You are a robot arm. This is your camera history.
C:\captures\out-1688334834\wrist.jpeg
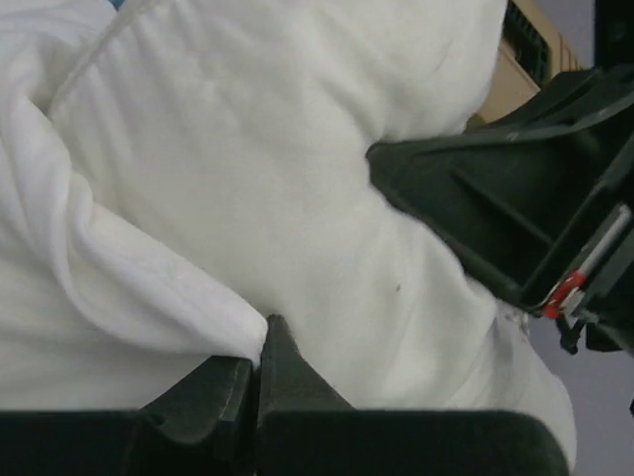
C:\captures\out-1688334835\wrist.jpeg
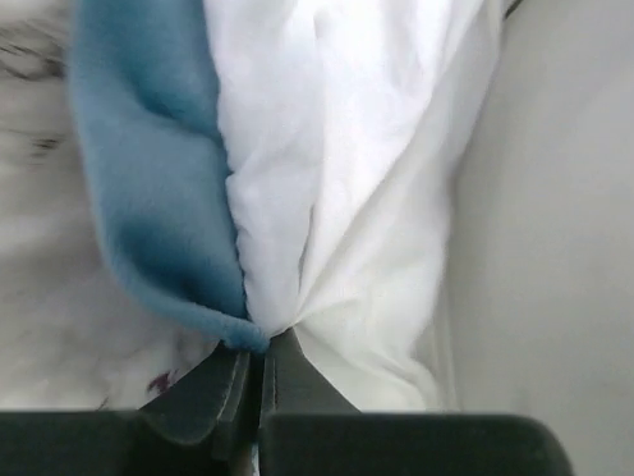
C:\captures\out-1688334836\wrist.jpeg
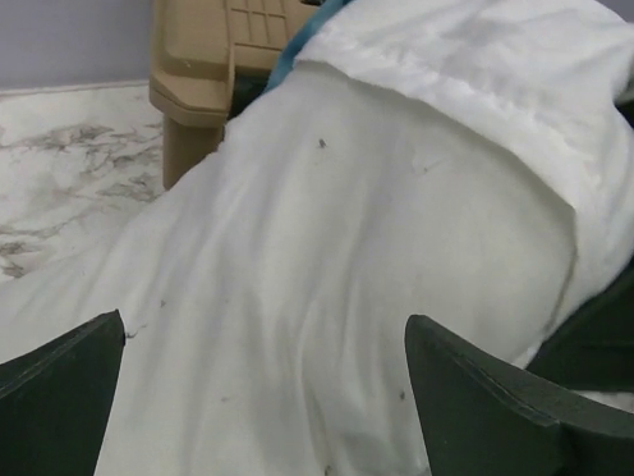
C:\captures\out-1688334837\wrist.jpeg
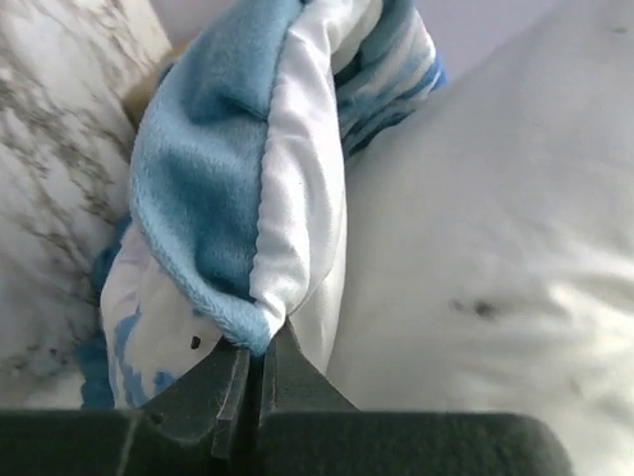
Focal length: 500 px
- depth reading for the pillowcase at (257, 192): 0.137 m
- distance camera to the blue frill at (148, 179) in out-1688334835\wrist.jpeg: 0.115 m
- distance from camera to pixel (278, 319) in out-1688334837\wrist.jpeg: 0.126 m
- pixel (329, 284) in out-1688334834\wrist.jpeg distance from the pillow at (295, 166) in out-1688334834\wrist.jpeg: 0.036 m
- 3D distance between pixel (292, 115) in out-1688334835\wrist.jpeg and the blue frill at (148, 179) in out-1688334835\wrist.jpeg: 0.042 m
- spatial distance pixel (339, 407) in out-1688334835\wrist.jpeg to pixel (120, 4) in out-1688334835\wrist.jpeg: 0.099 m
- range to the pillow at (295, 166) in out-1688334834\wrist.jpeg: 0.147 m
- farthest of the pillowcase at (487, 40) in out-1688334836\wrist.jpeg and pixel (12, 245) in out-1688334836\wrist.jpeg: pixel (12, 245) in out-1688334836\wrist.jpeg
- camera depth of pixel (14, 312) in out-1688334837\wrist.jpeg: 0.405 m
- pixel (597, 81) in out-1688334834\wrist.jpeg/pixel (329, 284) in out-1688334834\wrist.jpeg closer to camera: pixel (329, 284) in out-1688334834\wrist.jpeg
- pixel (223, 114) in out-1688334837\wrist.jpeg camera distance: 0.147 m
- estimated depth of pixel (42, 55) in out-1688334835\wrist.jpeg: 0.113 m
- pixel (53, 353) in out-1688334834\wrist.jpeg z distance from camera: 0.130 m
